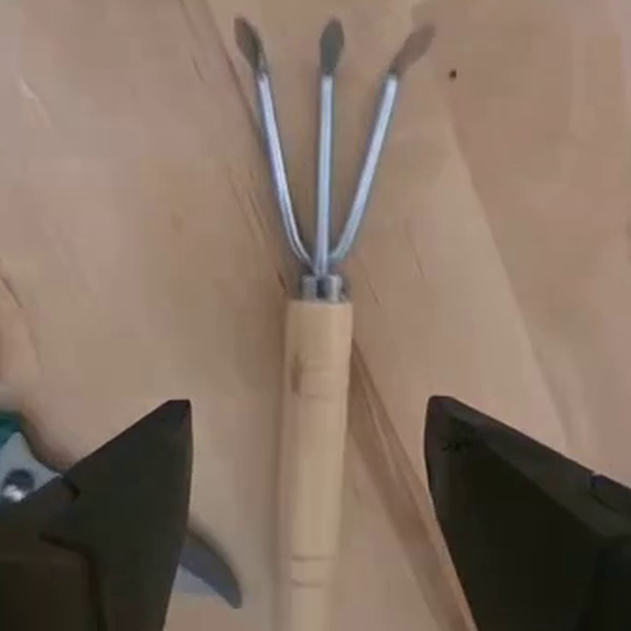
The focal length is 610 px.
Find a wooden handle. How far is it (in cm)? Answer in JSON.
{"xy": [318, 322], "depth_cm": 15.6}
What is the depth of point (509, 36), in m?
0.155
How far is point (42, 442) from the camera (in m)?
0.171
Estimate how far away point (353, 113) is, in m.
0.158
